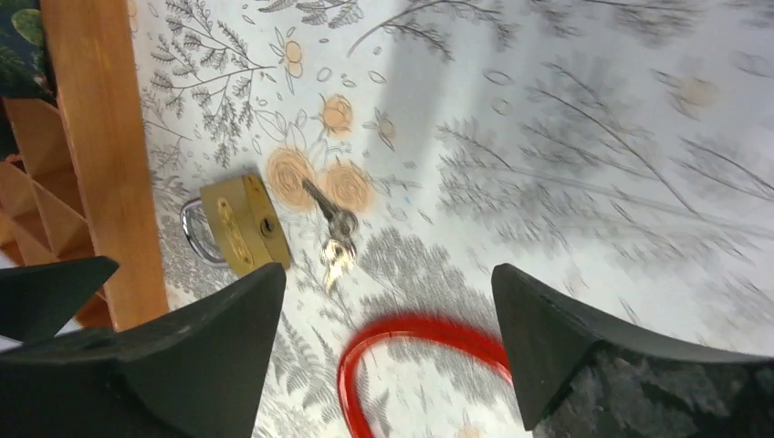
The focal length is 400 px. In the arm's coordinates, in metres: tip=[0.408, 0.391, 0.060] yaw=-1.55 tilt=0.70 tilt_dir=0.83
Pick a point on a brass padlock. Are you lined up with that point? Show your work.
Brass padlock: pixel (235, 203)
Where the gripper would land, going straight down: (446, 223)
Error right in the image ~ -0.134 m
Error up in the image ~ -0.009 m (measured in the arm's xy plane; from this camera angle, the point appears above the landing spot)
Image right, in the arm's axes = (cos(yaw), sin(yaw)) = (cos(-1.55), sin(-1.55)) = (0.021, -1.000)
Image up, in the arm's axes = (-sin(yaw), cos(yaw)) = (1.000, 0.021)
Move = error right * image right + error up * image up = -0.134 * (0.021, -1.000) + (-0.009) * (1.000, 0.021) = (-0.012, 0.134) m
New position = tip + move = (0.408, 0.391) + (-0.012, 0.134) = (0.396, 0.525) m
Length of the move = sqrt((-0.012)**2 + 0.134**2) = 0.135 m
Lined up (within 0.02 m)? 0.135 >= 0.02, so no
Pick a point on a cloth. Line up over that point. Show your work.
Cloth: pixel (533, 134)
Where the gripper would land, going straight down: (446, 223)
Error right in the image ~ 0.035 m
Error up in the image ~ 0.045 m
Image right, in the arm's axes = (cos(yaw), sin(yaw)) = (cos(-1.55), sin(-1.55)) = (0.021, -1.000)
Image up, in the arm's axes = (-sin(yaw), cos(yaw)) = (1.000, 0.021)
Move = error right * image right + error up * image up = 0.035 * (0.021, -1.000) + 0.045 * (1.000, 0.021) = (0.046, -0.034) m
New position = tip + move = (0.408, 0.391) + (0.046, -0.034) = (0.454, 0.357) m
Length of the move = sqrt(0.046**2 + (-0.034)**2) = 0.057 m
Lined up before moving (within 0.02 m)? 0.057 >= 0.02, so no
